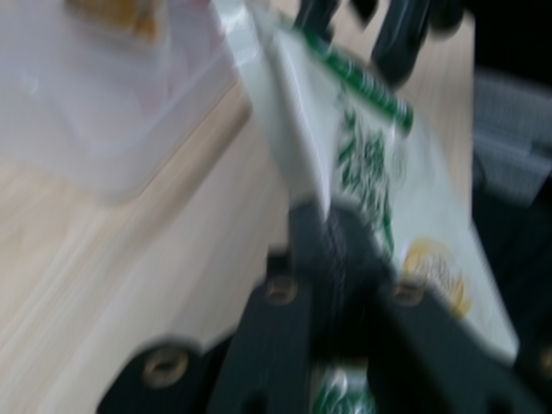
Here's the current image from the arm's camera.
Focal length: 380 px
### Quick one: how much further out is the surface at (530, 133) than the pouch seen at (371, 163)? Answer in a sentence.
It's 52.8 in farther away.

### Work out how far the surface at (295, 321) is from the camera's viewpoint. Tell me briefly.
Roughly 2.5 in.

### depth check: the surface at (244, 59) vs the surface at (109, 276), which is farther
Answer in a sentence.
The surface at (109, 276) is deeper.

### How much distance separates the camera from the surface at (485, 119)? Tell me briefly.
About 59.9 in from the camera.

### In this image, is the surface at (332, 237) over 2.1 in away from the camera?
Yes.

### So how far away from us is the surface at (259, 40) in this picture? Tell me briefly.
About 4.2 in from the camera.

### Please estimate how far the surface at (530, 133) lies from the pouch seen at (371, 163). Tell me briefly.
About 67.0 in.

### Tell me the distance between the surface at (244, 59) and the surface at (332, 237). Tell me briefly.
About 2.3 in, straight-line.

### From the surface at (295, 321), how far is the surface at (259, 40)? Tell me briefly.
Estimated: 3.2 in.

